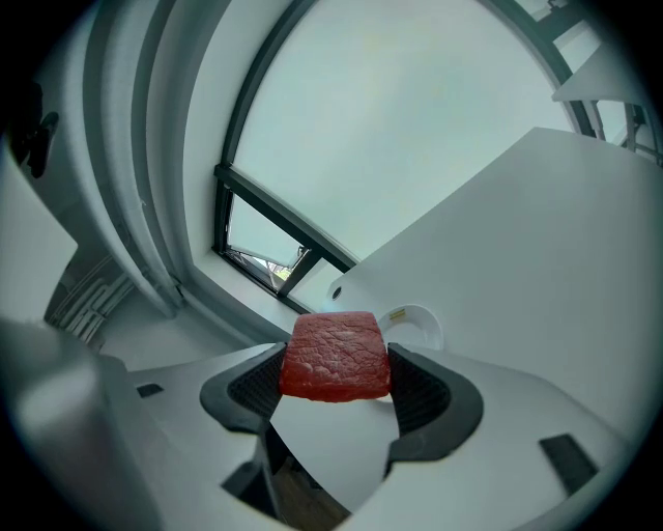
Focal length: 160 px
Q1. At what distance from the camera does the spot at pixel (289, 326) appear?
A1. 149.3 cm

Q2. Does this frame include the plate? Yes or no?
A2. yes

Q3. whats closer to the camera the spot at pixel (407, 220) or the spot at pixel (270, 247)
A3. the spot at pixel (407, 220)

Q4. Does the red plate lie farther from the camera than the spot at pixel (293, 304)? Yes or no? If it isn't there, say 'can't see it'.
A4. can't see it

